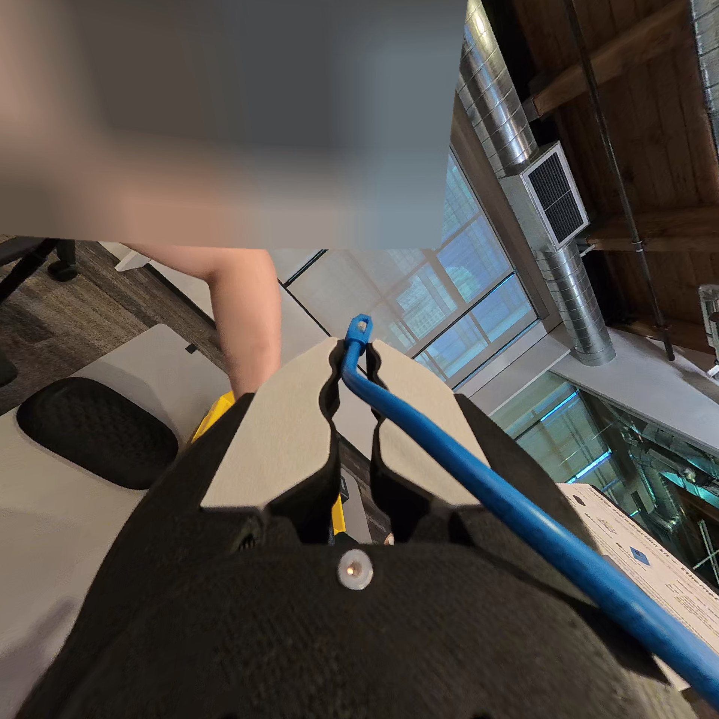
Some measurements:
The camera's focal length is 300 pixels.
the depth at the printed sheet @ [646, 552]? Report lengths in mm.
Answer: In this image, the depth of the printed sheet @ [646, 552] is roughly 467 millimetres.
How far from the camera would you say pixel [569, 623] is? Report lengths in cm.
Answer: The distance between the lens and pixel [569, 623] is 4.4 centimetres.
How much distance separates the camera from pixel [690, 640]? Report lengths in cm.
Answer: Along the camera's viewing axis, pixel [690, 640] is 4.3 centimetres out.
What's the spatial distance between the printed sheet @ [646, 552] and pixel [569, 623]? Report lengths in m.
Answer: In the real scene, the printed sheet @ [646, 552] and pixel [569, 623] are separated by 0.646 metres, point to point.
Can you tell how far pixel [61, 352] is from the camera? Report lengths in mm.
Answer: Pixel [61, 352] is at a depth of 1350 millimetres.
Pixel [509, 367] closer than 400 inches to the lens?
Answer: yes
